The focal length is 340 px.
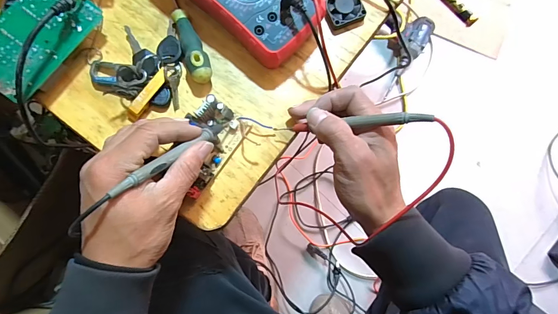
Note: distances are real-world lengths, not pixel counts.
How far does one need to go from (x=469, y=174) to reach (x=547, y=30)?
467 millimetres

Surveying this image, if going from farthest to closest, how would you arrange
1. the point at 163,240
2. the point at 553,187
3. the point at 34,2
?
the point at 553,187, the point at 34,2, the point at 163,240

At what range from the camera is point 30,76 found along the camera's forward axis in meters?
0.331

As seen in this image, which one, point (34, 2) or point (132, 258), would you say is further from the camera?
point (34, 2)

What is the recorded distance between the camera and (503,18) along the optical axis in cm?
99.8

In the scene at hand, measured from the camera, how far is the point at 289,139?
0.360 metres

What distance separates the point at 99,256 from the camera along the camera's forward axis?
248 millimetres

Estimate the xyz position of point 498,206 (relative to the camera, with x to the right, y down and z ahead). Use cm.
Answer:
(61.7, 14.2, 96.6)

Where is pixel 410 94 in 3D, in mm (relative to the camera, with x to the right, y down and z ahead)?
(372, -176, 971)

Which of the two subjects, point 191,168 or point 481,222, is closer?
point 191,168

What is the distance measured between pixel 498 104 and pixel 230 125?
0.924m

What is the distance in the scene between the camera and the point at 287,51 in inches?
13.47

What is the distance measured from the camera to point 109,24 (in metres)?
0.373

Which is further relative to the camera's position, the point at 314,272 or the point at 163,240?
the point at 314,272

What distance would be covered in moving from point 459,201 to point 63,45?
628 millimetres

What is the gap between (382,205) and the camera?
11.60 inches

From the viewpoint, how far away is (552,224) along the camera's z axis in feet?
3.006

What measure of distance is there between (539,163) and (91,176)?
3.610ft

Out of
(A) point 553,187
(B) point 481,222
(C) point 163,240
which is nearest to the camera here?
(C) point 163,240

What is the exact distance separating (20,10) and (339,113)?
330mm

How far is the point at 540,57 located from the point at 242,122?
1.029 metres

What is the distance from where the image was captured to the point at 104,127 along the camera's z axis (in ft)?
1.160

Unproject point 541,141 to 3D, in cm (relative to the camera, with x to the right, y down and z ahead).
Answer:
(71.6, -4.3, 93.9)
